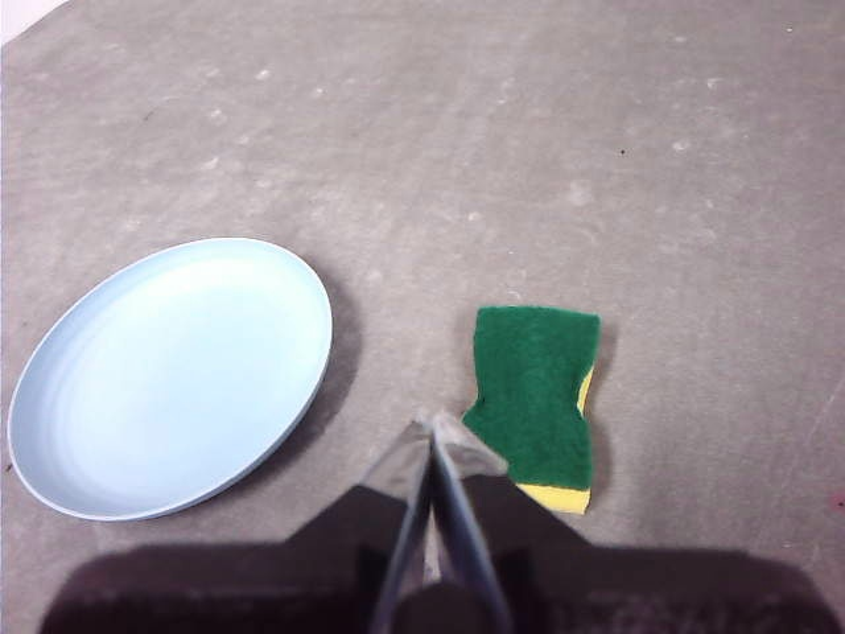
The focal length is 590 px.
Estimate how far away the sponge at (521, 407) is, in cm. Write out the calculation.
Actual size ≈ 5.5 cm
Edges: (473, 405), (583, 411)
Apparent size = √((583 - 473)² + (411 - 405)²) = 110 px
Depth = focal length · actual size / apparent size = 590 · 5.5 / 110 = 29.5 cm
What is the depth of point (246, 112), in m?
0.562
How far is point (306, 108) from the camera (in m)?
0.550
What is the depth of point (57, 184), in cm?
54.2
